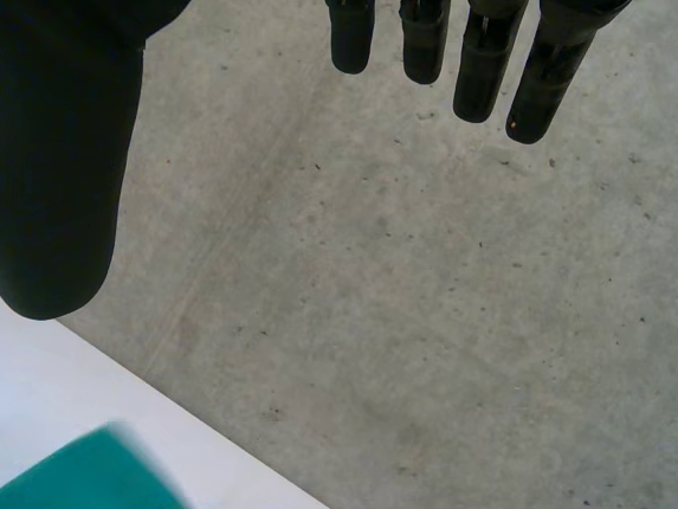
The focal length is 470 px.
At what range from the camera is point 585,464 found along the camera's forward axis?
0.650 metres

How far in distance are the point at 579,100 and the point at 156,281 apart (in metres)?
0.682

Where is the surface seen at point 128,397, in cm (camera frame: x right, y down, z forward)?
(-30.8, 20.8, 67.5)

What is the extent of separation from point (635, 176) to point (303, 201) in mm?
468

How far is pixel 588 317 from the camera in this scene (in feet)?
2.134

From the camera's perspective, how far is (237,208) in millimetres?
716

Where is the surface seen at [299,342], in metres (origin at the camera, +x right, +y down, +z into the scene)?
(-0.059, 0.132, 0.701)

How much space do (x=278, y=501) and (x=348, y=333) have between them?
0.251 m

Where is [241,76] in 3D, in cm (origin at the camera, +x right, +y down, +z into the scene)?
(-15.1, -27.7, 71.7)

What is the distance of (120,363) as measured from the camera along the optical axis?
0.734 metres

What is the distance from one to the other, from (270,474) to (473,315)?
0.377 m

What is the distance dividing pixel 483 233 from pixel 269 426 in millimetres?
427

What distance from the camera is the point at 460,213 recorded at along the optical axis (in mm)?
674

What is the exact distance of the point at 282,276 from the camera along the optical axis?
70.6 centimetres

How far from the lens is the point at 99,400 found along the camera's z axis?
639 millimetres

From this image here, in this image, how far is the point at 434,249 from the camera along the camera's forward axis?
67.8cm

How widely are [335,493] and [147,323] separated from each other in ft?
1.268

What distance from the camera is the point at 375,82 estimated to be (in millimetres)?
691
